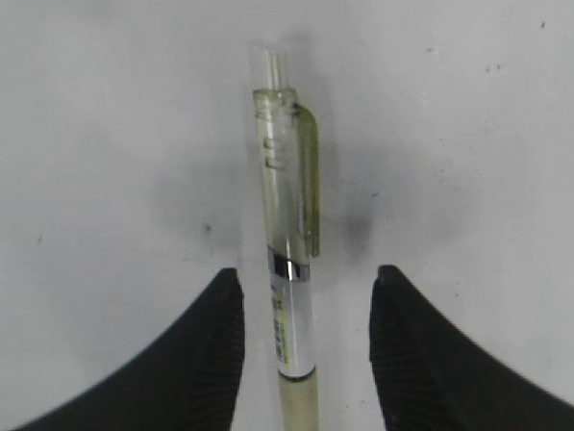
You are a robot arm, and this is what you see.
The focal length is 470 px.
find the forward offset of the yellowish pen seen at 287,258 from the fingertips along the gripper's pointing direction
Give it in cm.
0.8 cm
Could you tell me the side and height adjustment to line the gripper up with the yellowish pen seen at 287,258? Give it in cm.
left by 0.5 cm, up by 0.1 cm
